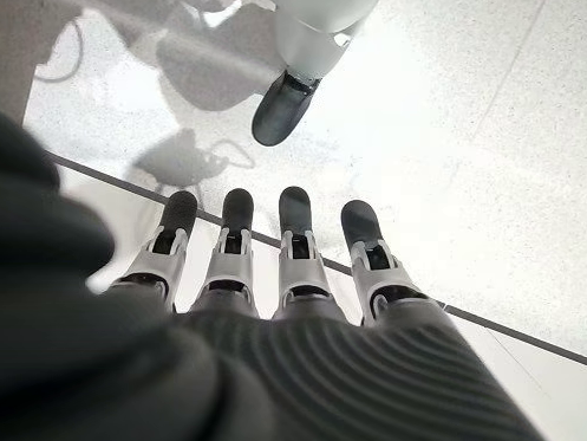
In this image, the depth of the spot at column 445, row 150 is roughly 24.1 in.
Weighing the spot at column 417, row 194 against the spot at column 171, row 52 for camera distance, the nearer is the spot at column 171, row 52.
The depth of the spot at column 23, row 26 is 19.3 in.
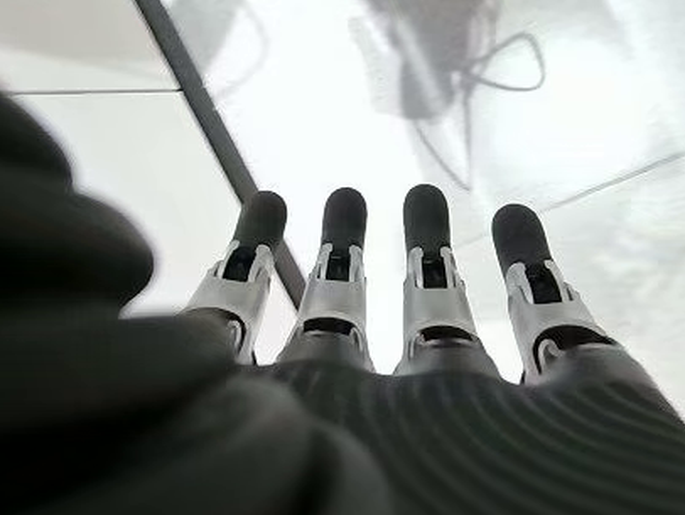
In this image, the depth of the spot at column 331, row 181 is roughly 24.6 in.
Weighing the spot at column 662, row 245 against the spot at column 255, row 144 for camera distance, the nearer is the spot at column 662, row 245.
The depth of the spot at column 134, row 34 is 19.5 in.
